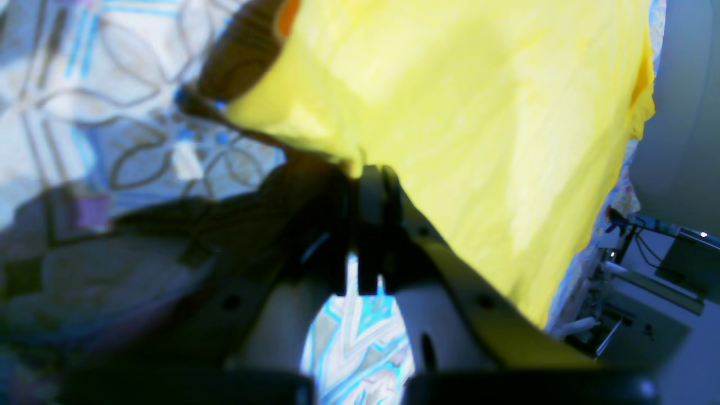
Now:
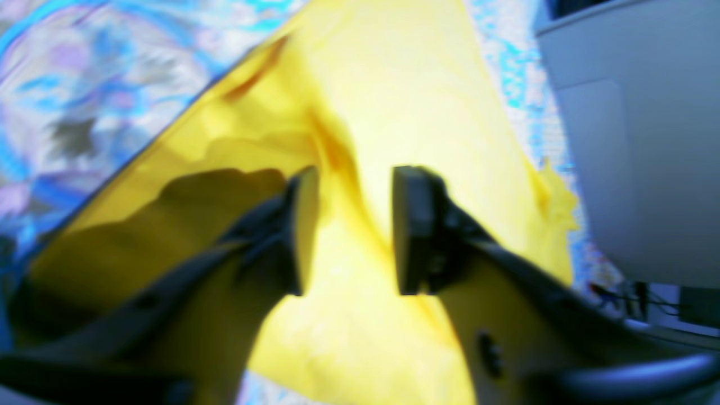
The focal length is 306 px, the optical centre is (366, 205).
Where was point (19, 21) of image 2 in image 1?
out of view
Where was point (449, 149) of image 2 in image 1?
out of view
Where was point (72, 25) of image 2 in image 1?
out of view
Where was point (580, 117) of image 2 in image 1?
[706, 16]
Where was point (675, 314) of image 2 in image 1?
[656, 266]
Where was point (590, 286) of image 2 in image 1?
[608, 209]
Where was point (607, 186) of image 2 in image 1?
[687, 109]
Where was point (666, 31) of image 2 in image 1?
out of view
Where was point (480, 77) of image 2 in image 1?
out of view
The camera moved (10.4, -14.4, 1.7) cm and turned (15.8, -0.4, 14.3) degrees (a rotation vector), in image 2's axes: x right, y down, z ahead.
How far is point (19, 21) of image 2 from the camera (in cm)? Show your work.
In image 1: out of view, so can't triangulate
Estimated depth ≈ 10.2 cm
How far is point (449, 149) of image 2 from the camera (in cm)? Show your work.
In image 1: out of view, so can't triangulate
Estimated depth ≈ 30.5 cm
